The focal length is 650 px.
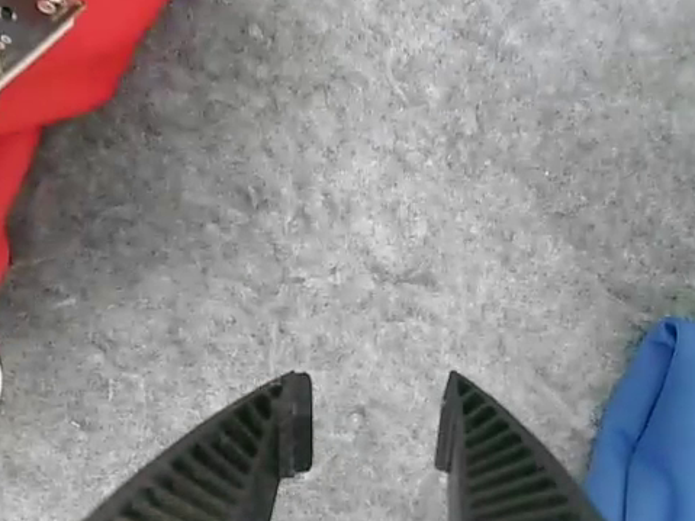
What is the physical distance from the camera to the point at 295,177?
0.779 feet

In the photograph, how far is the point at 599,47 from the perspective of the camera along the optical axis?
0.23 metres

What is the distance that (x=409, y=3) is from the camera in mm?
229

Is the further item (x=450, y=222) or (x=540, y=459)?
(x=450, y=222)

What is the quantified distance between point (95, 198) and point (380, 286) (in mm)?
107

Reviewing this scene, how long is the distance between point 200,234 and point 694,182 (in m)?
0.18

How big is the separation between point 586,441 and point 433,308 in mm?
85

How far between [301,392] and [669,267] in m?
0.18

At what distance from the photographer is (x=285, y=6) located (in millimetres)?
228

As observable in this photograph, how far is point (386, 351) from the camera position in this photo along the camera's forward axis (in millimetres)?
250

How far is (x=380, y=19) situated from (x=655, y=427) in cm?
18.0

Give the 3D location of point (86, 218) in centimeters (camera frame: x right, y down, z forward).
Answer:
(-9.3, -1.5, 23.7)

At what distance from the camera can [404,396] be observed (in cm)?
25.4

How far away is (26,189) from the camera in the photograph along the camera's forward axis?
0.768 ft

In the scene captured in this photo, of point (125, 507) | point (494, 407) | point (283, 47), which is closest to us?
point (125, 507)

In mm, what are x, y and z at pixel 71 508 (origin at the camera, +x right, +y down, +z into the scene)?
(-108, 97, 256)

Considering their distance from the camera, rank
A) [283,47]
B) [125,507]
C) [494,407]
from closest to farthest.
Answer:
[125,507], [494,407], [283,47]

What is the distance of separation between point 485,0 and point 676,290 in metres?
0.13

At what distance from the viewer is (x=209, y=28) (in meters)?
0.23

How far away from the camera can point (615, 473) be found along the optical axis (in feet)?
0.83

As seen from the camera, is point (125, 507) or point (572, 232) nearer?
point (125, 507)

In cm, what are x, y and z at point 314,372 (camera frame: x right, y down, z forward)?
(-1.3, 4.3, 25.1)
